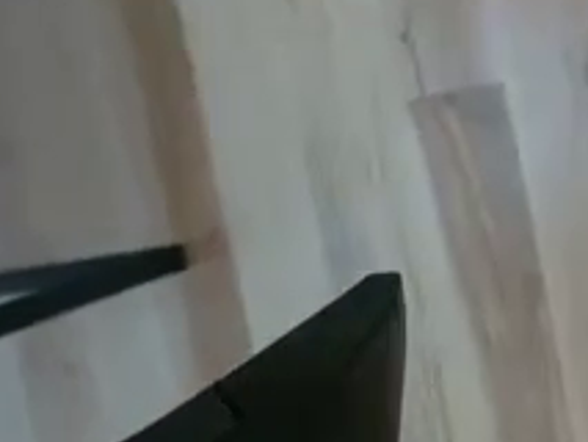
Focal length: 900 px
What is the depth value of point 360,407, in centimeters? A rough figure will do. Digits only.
8
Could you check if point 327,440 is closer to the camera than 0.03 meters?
no
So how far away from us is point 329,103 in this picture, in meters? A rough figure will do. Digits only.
0.35
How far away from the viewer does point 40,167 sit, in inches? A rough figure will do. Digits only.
17
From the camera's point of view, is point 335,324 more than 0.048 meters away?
yes
